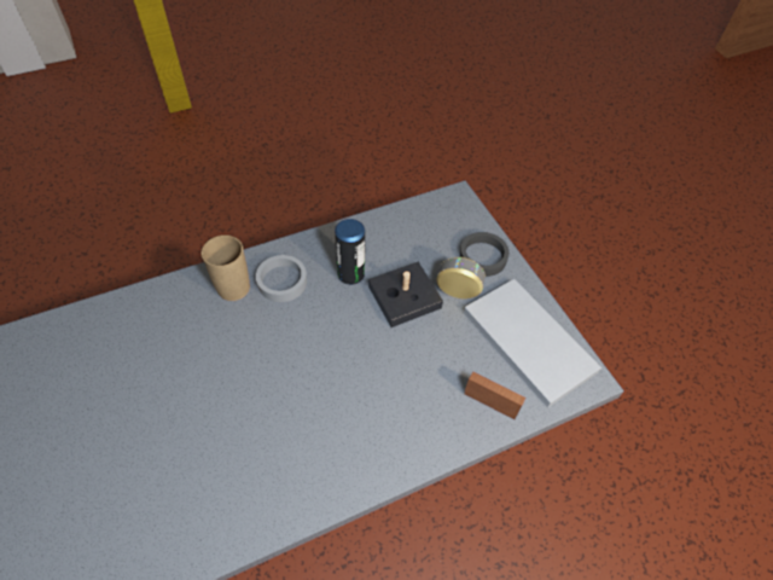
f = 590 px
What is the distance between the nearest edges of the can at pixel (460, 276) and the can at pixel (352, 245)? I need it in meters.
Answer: 0.14 m
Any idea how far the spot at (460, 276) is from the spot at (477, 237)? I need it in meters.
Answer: 0.16 m
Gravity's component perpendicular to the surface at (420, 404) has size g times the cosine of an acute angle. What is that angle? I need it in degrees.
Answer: 0 degrees
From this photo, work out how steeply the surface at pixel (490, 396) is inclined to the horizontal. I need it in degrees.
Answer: 89 degrees
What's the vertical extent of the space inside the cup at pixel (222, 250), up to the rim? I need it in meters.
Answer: 0.11 m
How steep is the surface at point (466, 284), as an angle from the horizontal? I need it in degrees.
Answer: 90 degrees
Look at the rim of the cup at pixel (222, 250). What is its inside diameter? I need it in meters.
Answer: 0.07 m
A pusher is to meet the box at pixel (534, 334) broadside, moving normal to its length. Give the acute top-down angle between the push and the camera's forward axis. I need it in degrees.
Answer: 56 degrees
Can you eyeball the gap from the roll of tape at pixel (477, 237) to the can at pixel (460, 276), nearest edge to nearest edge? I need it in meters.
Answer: 0.03 m
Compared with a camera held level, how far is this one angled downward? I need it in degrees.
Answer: 54 degrees
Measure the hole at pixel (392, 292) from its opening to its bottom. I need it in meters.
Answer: 0.02 m
